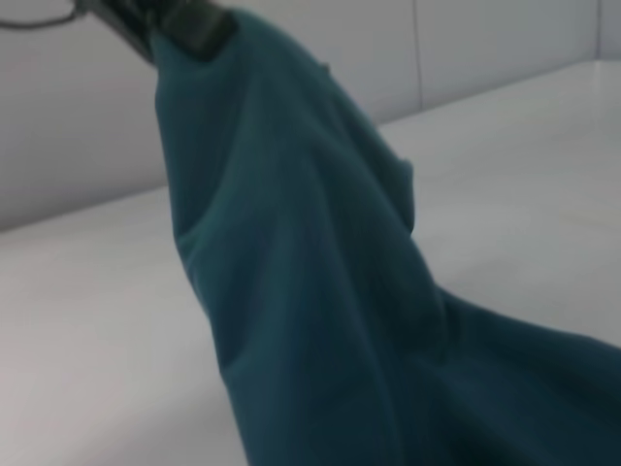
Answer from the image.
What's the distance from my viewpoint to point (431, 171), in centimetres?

64.7 centimetres

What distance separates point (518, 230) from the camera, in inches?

18.7 inches

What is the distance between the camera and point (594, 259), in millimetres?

414 millimetres

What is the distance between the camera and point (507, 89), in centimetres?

97.5 centimetres

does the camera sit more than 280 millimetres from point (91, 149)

Yes

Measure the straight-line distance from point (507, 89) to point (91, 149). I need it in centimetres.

65.6 centimetres

